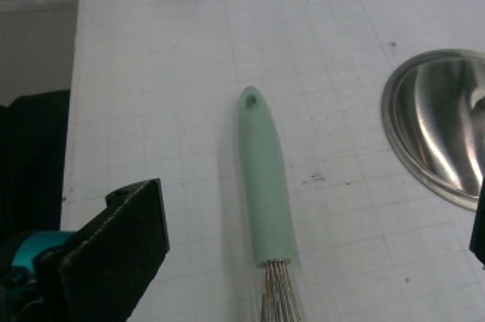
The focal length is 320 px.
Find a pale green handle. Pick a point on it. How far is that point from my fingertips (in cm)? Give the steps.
Where the fingertips would meet: pixel (309, 201), depth ≈ 11.2 cm
Pale green handle: pixel (259, 141), depth ≈ 19.7 cm
Ahead = object depth - fingertip depth = 19.7 - 11.2 = 8.5 cm
Right of the fingertips ≈ -2.4 cm
Down from the fingertips ≈ -3.1 cm
Total distance = sqrt(ahead^2 + right^2 + down^2) = sqrt(8.5^2 + (-2.4)^2 + (-3.1)^2) = 9.4 cm
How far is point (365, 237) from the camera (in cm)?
19.8
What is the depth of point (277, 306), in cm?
17.2
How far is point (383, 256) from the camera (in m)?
0.193
